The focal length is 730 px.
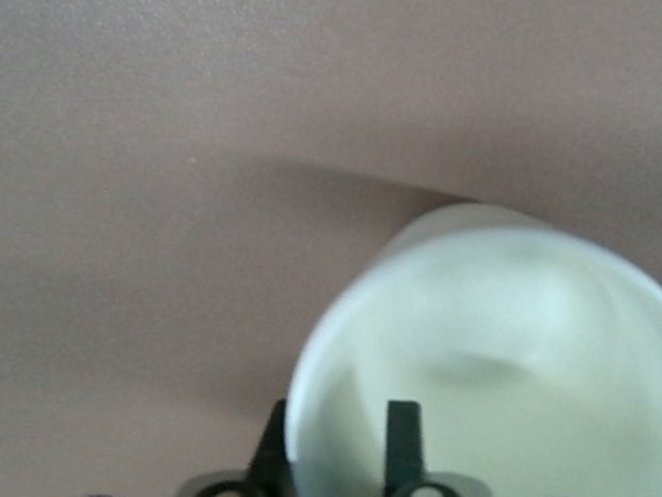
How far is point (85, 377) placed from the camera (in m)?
0.222

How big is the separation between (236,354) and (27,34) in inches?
4.16

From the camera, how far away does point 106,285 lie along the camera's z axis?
215 mm

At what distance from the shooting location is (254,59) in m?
0.197

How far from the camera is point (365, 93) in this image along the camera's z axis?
19.7 cm

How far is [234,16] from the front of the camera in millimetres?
195

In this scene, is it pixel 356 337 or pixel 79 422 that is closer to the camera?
pixel 356 337

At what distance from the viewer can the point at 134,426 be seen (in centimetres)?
22.4

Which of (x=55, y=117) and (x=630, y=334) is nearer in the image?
(x=630, y=334)

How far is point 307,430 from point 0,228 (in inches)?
4.95

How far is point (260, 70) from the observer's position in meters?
0.198

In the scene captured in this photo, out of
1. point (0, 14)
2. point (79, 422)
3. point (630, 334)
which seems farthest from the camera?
point (79, 422)

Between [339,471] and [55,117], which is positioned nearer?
[339,471]

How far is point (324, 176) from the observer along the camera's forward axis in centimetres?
20.3

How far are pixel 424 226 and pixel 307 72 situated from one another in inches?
2.23

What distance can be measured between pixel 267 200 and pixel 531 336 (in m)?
0.080

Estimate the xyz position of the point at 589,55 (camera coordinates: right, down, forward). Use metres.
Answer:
(0.070, -0.052, 0.190)

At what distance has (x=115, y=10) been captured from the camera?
19.7 cm

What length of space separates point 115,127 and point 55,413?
0.285ft

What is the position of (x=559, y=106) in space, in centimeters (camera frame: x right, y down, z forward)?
(6.3, -3.9, 19.4)

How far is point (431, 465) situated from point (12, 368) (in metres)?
0.128

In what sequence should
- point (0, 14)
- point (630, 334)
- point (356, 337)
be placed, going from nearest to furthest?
point (630, 334)
point (356, 337)
point (0, 14)

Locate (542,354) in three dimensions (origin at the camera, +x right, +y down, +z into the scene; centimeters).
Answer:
(5.5, 2.7, 18.6)
